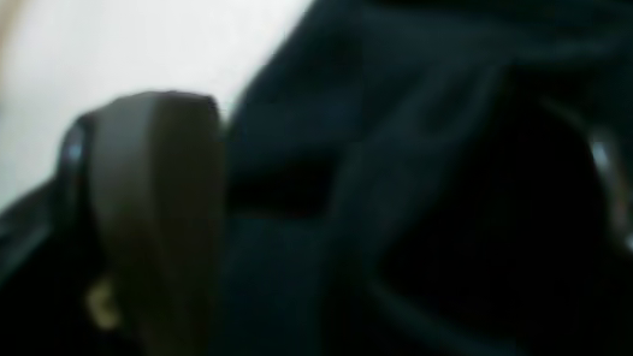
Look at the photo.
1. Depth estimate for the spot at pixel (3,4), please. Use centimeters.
approx. 25.6 cm
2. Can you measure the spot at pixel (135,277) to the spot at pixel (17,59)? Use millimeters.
approx. 190 mm
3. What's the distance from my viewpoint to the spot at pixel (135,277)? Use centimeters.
approx. 8.3 cm
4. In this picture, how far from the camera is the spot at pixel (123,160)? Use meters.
approx. 0.082 m
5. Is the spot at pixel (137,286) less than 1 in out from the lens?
no
